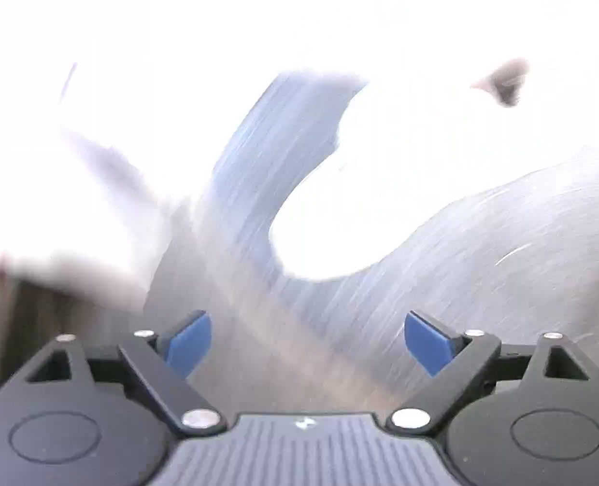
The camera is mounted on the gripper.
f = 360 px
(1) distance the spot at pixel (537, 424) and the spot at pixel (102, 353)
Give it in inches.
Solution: 4.0
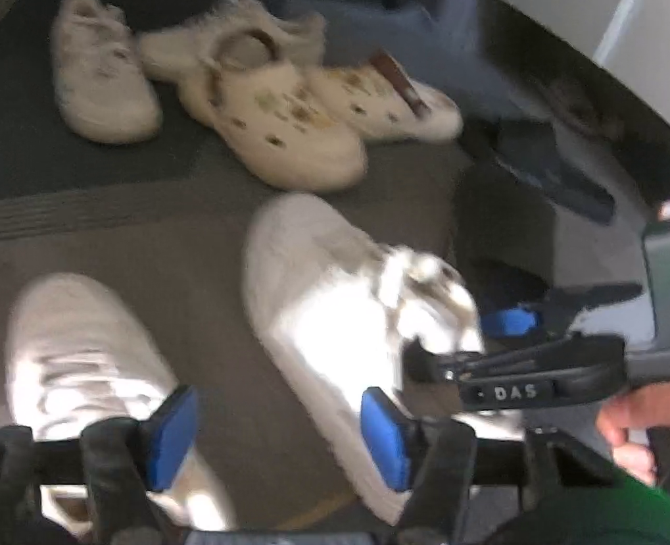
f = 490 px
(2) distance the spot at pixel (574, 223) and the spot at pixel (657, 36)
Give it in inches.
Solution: 16.6
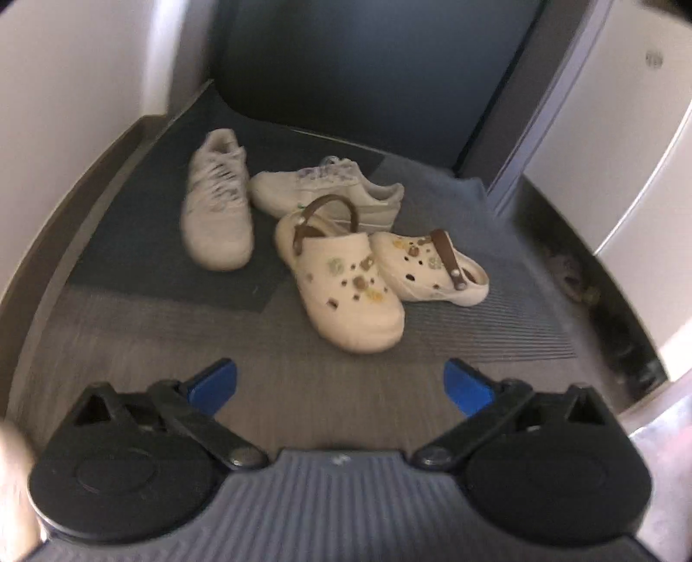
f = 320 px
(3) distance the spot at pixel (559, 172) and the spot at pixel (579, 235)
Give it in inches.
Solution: 8.1
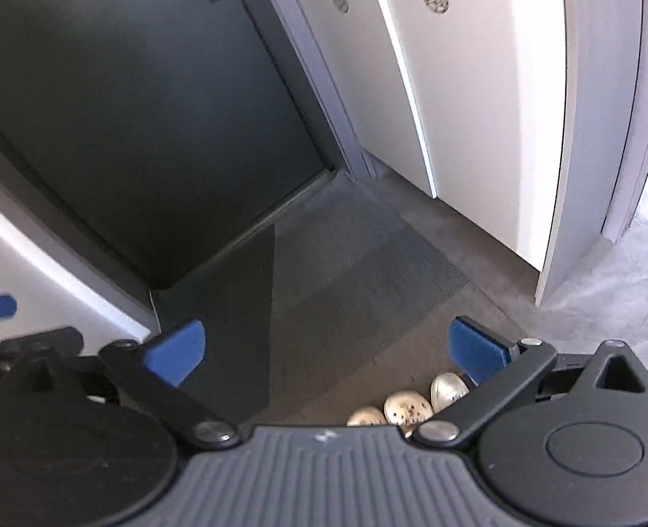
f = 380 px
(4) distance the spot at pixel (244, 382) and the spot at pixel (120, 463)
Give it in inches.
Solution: 48.6
